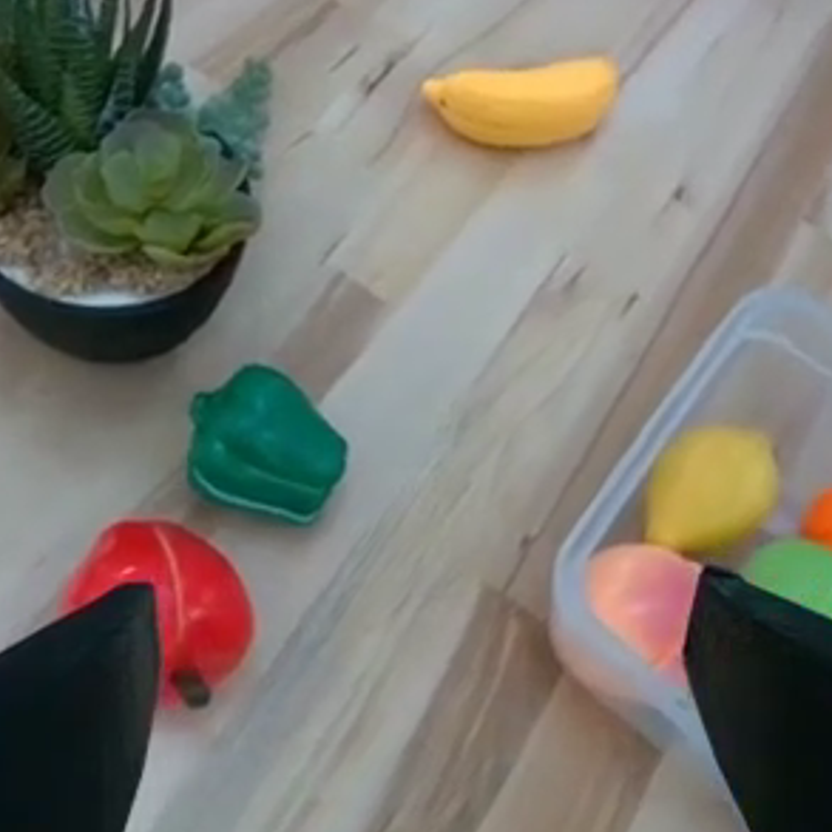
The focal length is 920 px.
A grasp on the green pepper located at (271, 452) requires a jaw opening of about 0.053 m.
